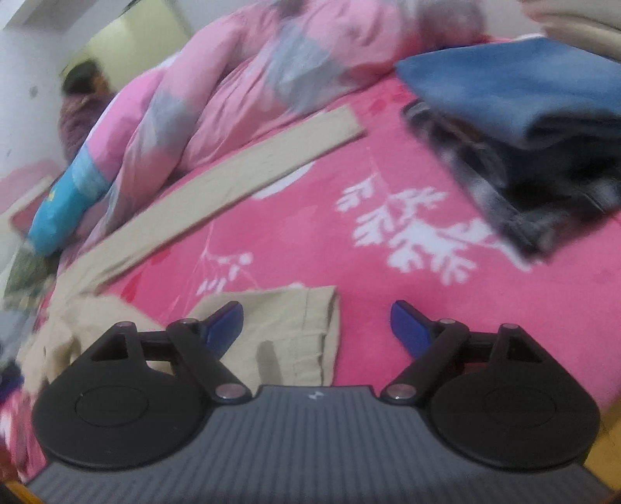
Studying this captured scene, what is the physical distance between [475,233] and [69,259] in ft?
3.444

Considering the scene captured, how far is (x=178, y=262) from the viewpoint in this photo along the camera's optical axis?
13.14 inches

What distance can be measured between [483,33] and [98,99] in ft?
4.455

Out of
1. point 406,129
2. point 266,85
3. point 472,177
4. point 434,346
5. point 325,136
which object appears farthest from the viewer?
point 266,85

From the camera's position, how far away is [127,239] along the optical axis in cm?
49.9

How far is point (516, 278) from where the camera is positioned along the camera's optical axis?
119 mm

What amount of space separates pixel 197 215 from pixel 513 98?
1.323 ft

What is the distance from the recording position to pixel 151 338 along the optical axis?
7.7 centimetres

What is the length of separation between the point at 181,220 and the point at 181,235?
45mm

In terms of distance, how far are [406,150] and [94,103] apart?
4.066 feet

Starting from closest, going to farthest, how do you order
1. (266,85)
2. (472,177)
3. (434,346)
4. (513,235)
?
1. (434,346)
2. (513,235)
3. (472,177)
4. (266,85)

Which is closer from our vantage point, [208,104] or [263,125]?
[263,125]

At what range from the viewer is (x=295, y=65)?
0.512 meters

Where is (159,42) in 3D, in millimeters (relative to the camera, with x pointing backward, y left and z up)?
(-1565, 1148, 1449)

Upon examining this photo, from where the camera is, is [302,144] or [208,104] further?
[208,104]

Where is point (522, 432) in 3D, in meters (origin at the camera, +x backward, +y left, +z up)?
(-0.035, -0.040, -0.037)

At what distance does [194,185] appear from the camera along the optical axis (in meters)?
0.534

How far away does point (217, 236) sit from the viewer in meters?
0.329

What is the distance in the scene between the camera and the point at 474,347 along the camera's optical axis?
0.250 ft

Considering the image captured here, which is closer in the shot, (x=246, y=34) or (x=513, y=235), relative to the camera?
(x=513, y=235)

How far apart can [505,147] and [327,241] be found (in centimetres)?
13.9

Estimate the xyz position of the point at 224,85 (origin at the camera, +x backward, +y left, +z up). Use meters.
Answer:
(-0.650, 0.230, 0.392)

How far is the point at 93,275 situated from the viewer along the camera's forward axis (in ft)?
1.457
